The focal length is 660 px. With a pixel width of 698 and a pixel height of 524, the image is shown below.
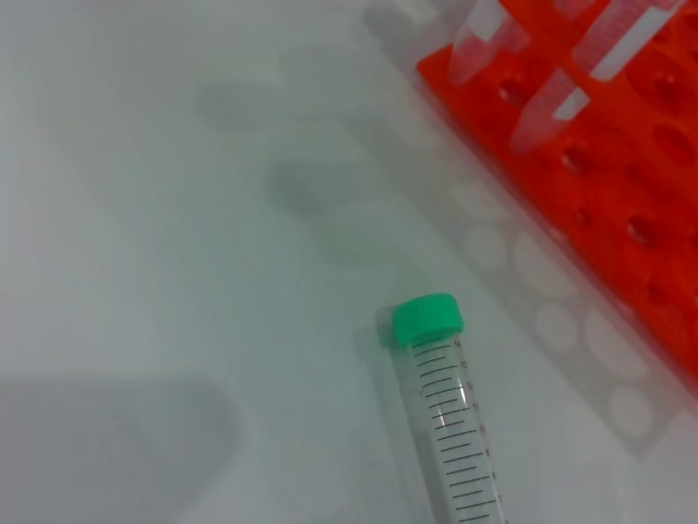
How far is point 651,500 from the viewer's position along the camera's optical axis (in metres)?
0.206

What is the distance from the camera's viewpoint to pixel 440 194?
0.749 feet

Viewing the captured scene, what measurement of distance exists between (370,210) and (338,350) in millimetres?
50

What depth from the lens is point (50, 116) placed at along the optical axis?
193mm

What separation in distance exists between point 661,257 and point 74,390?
0.197m

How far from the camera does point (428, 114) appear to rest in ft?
0.798

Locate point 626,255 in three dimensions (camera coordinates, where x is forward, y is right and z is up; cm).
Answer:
(23.4, 9.9, 0.3)

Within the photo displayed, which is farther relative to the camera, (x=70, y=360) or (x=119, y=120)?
(x=119, y=120)

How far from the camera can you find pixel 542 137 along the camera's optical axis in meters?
0.227

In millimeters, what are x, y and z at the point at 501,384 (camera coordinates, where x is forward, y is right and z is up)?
(205, 49, -37)

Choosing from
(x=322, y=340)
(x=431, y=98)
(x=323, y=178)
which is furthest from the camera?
(x=431, y=98)

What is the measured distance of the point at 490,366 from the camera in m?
0.206

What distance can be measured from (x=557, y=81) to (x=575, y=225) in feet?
0.170

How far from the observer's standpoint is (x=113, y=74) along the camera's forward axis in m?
0.206

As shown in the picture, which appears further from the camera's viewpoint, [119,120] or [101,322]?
[119,120]

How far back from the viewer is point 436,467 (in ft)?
0.606

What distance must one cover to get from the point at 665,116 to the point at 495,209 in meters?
0.059

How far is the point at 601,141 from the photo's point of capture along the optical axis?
24.9cm

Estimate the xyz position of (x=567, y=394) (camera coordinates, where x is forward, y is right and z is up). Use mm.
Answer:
(212, 71, -41)

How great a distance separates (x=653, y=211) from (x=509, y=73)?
73 mm

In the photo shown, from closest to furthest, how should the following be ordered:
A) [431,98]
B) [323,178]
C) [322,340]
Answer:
[322,340]
[323,178]
[431,98]

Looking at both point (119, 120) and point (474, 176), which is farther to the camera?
point (474, 176)
